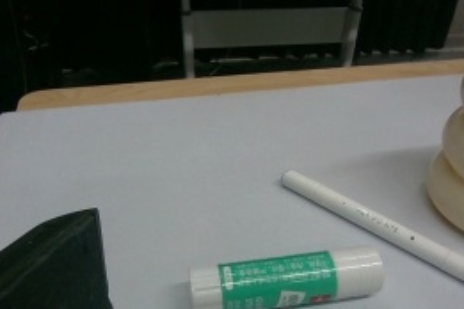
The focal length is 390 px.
the glue stick broader than 1 centimeter
[A] No [B] Yes
Answer: B
Depth comparison between the glue stick and the white pen: which is farther?
[A] the white pen [B] the glue stick
Answer: A
I need the length of the glue stick.
[A] 17.6 centimeters [B] 9.6 centimeters [C] 32.1 centimeters [D] 58.7 centimeters
Answer: B
